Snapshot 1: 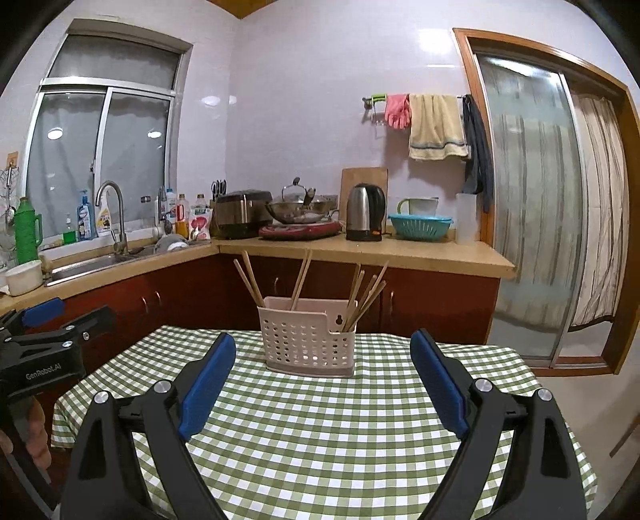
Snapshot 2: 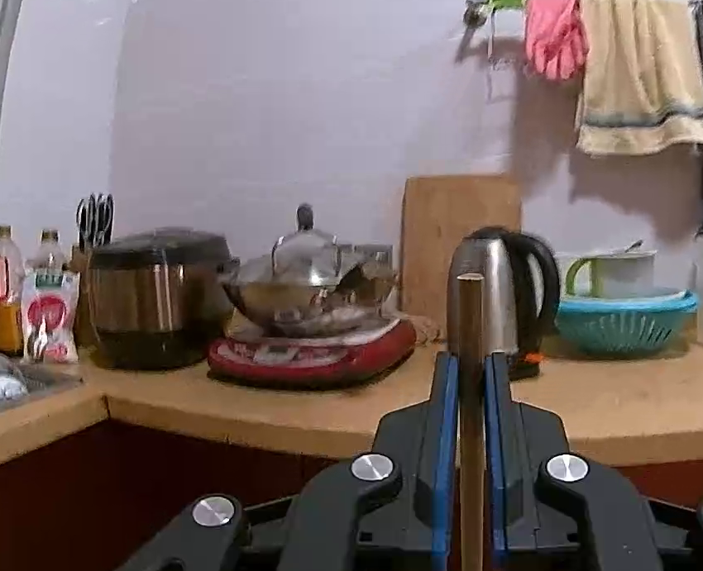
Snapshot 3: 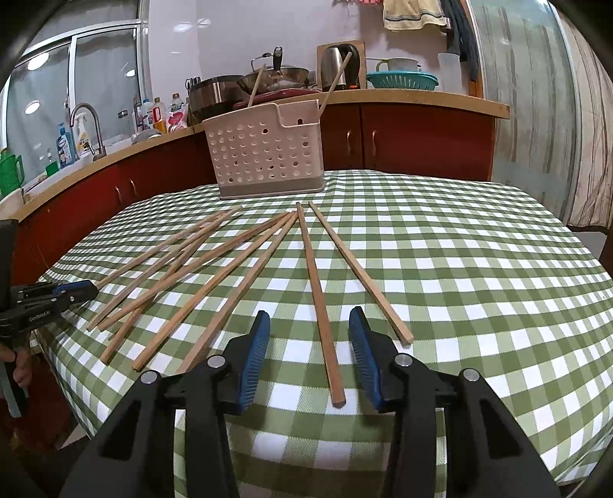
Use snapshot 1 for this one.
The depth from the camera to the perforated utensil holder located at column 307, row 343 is 17.6 inches.
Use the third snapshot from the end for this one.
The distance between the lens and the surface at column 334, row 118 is 48.7 inches.
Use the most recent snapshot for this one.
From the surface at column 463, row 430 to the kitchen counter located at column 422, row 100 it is 25.0 inches.
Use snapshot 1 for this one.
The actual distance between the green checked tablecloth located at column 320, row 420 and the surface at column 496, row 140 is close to 65.1 inches.
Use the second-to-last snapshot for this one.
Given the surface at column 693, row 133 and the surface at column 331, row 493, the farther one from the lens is the surface at column 693, row 133.
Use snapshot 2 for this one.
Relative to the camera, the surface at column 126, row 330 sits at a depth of 33.8 inches.
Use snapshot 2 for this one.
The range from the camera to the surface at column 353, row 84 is 45.6 inches.
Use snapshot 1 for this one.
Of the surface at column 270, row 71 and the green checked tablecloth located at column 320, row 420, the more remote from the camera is the surface at column 270, row 71.
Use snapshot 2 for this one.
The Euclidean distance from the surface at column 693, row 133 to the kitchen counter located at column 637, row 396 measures 22.4 inches.
